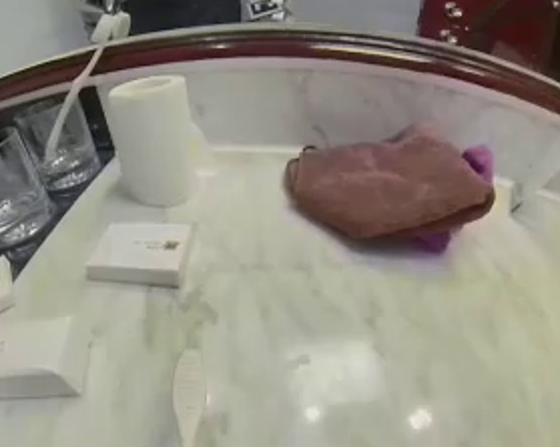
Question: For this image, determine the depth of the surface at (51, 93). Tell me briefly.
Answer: Roughly 31.0 cm.

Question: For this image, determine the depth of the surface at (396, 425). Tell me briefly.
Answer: Roughly 13.7 cm.

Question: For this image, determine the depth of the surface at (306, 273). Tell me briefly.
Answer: Roughly 21.7 cm.

